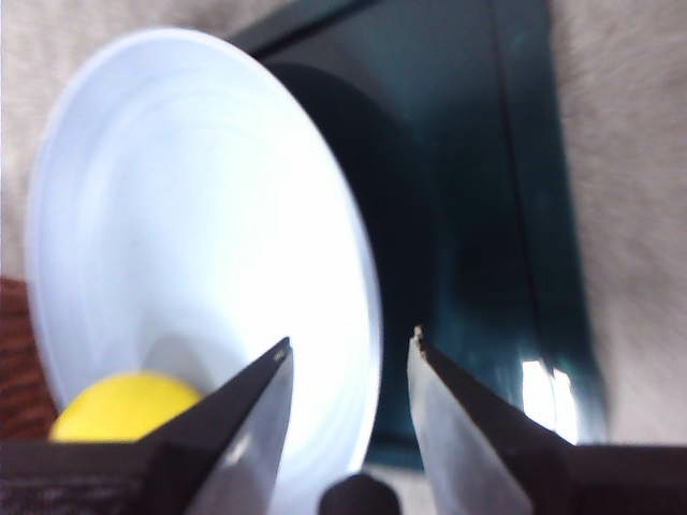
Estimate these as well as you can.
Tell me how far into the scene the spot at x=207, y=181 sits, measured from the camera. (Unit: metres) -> 0.190 metres
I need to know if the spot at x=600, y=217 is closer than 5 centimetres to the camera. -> nope
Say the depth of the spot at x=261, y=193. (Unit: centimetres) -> 17.5 centimetres
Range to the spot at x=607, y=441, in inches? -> 5.2 inches
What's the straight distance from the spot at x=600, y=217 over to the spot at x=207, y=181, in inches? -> 5.4 inches
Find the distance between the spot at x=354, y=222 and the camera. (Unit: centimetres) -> 13.2 centimetres
